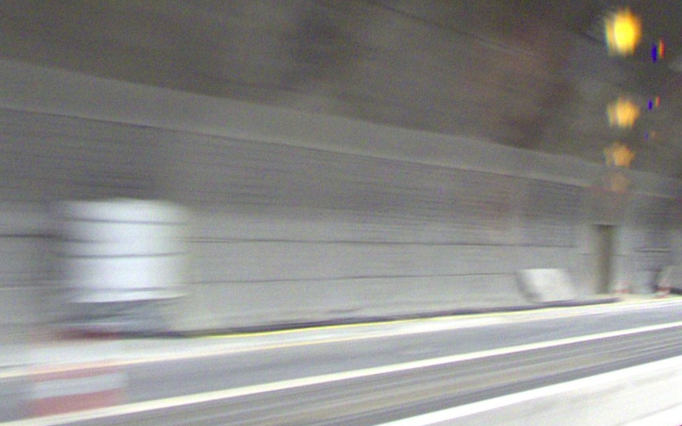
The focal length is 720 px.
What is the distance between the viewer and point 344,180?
14028 mm

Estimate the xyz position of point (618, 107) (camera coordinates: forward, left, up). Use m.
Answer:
(19.49, -7.11, 2.61)

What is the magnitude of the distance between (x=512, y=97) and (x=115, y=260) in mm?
10121

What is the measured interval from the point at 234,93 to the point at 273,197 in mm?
2085

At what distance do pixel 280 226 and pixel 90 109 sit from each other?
4.14 meters

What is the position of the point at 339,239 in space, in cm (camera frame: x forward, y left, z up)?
(1403, 6, -50)

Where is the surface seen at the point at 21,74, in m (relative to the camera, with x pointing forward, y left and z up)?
(9.26, 4.23, 1.76)

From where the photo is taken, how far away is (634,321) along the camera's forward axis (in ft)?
48.5

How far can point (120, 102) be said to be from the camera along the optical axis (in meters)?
10.4

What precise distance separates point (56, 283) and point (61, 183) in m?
1.37

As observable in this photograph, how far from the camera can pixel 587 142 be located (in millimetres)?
19589

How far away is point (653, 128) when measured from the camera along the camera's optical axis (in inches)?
840

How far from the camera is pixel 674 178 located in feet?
79.7

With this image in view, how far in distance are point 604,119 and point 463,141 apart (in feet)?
17.4

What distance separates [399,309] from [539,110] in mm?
5963

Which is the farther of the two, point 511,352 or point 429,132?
point 429,132

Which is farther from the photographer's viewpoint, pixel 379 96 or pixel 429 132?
pixel 429 132

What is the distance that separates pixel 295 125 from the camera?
501 inches

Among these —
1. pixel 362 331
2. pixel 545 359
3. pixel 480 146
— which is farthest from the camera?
pixel 480 146

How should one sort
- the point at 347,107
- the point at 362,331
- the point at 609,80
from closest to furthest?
the point at 362,331 < the point at 347,107 < the point at 609,80

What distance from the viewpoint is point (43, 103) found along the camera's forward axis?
956 centimetres

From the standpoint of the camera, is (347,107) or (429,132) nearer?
(347,107)

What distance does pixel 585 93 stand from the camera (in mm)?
18047
